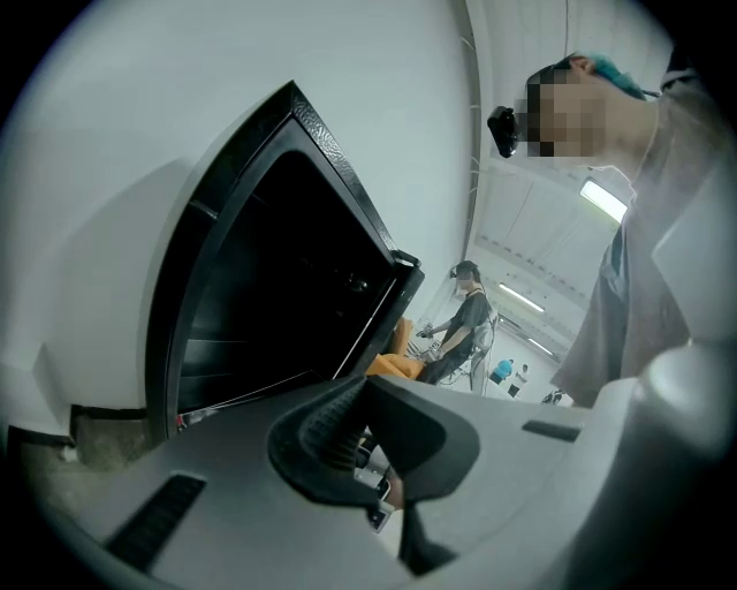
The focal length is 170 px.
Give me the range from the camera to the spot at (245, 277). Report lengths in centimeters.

39.3 cm

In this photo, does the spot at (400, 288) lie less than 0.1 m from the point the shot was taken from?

no

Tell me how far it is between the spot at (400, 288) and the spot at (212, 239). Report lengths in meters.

0.331 m

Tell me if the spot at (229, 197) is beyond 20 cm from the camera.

no

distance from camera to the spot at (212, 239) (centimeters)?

9.0 cm

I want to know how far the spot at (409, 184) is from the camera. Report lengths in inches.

32.6 in

